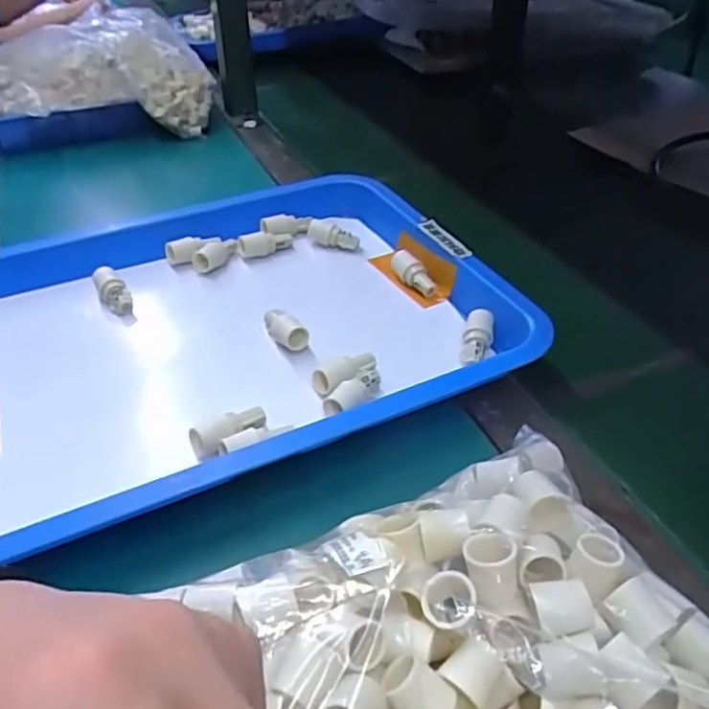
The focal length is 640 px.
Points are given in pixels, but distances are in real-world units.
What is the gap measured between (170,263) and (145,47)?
476 millimetres

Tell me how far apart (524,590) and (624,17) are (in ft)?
3.748

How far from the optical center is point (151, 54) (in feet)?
2.948

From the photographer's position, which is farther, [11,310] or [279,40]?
[279,40]

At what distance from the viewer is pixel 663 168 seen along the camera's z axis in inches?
32.00

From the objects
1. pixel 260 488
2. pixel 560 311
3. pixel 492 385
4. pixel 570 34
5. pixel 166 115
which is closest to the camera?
pixel 260 488

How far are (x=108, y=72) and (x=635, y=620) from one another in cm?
87.9

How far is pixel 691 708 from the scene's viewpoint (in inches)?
9.55

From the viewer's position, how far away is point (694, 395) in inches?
19.48

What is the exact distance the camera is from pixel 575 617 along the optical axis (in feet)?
0.861

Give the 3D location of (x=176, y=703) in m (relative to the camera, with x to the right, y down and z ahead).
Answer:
(-0.035, 0.069, 0.127)

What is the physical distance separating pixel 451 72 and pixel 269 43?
32.7cm

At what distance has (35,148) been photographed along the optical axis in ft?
2.881

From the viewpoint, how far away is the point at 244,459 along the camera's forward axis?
37.5 centimetres

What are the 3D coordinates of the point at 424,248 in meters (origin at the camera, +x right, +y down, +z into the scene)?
(0.063, -0.095, 0.573)

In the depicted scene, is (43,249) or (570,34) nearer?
(43,249)

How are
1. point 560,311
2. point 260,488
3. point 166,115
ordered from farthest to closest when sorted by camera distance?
point 166,115 → point 560,311 → point 260,488

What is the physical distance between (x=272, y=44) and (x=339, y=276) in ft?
2.328

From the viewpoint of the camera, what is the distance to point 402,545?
0.286 m

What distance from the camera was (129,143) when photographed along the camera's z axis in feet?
2.875

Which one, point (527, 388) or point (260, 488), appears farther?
point (527, 388)

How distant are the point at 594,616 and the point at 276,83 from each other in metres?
1.068

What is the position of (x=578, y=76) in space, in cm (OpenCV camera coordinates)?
(40.3, -50.1, 115.3)
